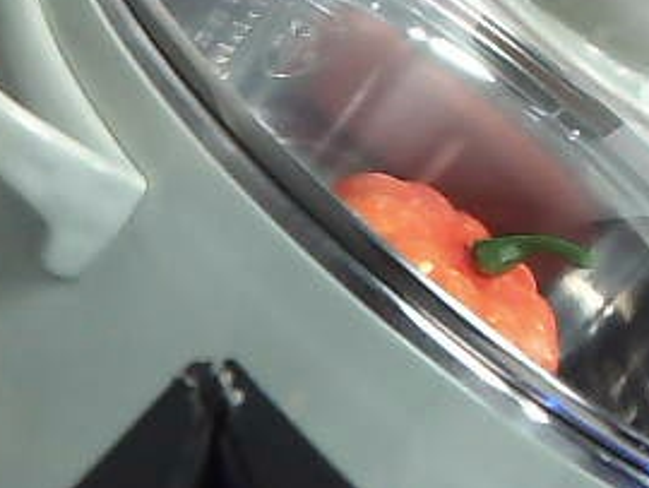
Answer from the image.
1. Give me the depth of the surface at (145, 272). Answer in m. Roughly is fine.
about 0.18 metres
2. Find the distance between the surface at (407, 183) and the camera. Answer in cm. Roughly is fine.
about 31 centimetres
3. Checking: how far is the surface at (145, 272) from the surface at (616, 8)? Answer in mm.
about 123 millimetres
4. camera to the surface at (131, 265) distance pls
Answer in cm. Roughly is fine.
about 18 centimetres
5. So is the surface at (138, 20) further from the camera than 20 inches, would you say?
nope
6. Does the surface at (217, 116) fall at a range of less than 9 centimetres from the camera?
nope
